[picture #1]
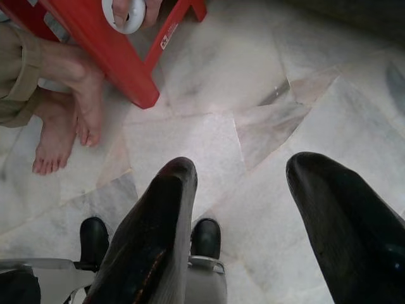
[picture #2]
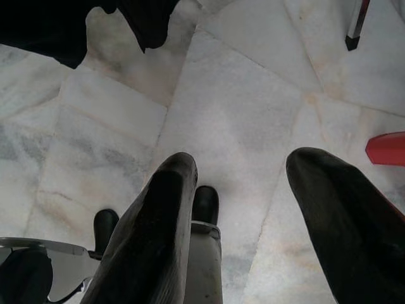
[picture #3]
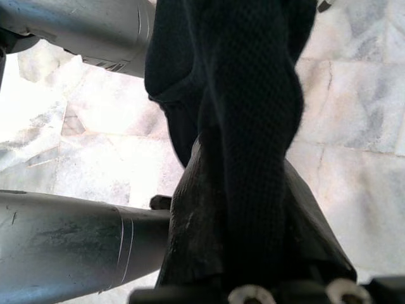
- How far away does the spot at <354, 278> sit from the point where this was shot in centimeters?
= 7.4
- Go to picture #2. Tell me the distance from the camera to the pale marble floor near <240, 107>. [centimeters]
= 63.9
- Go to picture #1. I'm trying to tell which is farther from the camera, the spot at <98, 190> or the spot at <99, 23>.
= spot at <98, 190>
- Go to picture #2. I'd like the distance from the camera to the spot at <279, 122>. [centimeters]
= 63.3
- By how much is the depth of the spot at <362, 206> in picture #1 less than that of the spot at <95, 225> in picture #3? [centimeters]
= 17.4
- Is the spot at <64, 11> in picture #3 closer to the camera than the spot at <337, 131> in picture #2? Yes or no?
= Yes.
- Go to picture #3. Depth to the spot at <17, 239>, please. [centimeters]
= 18.8
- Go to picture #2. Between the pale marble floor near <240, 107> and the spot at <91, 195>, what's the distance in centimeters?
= 44.5
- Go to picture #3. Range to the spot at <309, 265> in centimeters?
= 7.4
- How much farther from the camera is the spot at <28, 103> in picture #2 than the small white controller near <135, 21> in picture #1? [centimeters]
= 32.6
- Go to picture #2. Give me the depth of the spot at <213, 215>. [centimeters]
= 60.5
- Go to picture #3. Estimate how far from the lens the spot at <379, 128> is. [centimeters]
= 72.2
